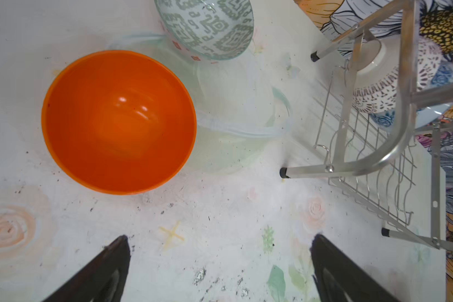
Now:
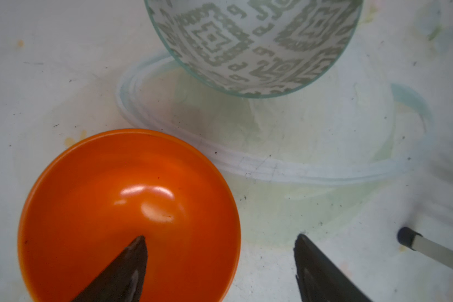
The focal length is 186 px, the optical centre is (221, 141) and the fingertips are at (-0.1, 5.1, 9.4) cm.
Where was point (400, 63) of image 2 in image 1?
[275, 77]
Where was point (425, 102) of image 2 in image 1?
[288, 100]
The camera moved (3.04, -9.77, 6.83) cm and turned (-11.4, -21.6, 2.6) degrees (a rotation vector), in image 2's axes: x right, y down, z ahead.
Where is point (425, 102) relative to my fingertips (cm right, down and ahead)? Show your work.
In image 1: (288, 100)
Lens distortion: small
Corrected for the turn = (288, 100) rotated by (11.4, 21.6, -2.6) degrees = (392, 35)
Parallax in y = 35 - 102 = -67 px
Pixels from centre = 35 - 141 = -106 px
Depth = (focal length × move down - pixels from centre × move ahead) / parallax = (186 × (-9.77) - (-106) × 6.83) / (-67) = (-1817.22 - (-723.98)) / (-67) = -1093.24 / (-67) = 16.3 cm
Right of the camera ≈ 17.9 cm
Down from the camera ≈ -3.2 cm
Offset = (right, down, depth) - fingertips = (17.9, -3.2, 16.3) - (-0.1, 5.1, 9.4) = (18.0, -8.3, 6.9) cm
Between the fingers? no
